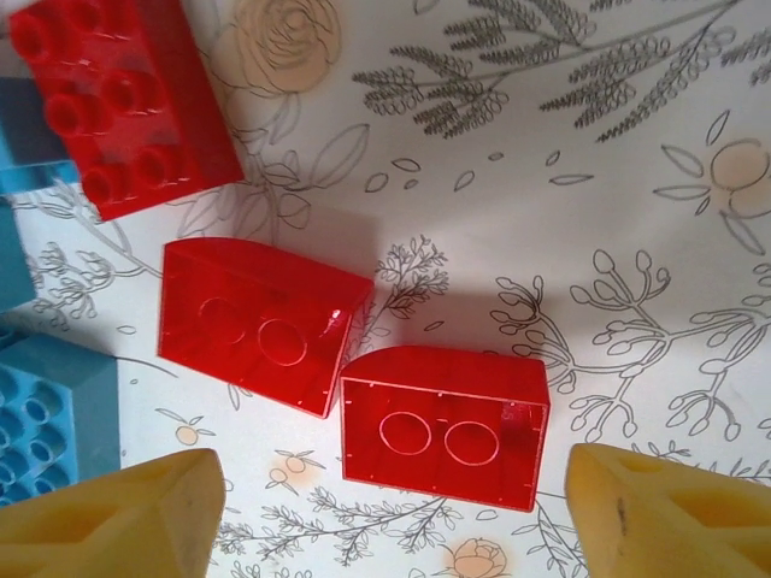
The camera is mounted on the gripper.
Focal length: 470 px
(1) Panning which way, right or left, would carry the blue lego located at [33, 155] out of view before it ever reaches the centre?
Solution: right
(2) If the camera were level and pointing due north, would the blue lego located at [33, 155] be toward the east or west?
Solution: west
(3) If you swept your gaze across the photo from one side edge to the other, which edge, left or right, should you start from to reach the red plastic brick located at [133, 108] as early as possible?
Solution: left
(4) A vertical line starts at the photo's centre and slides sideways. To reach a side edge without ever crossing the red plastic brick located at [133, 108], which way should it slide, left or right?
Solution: right
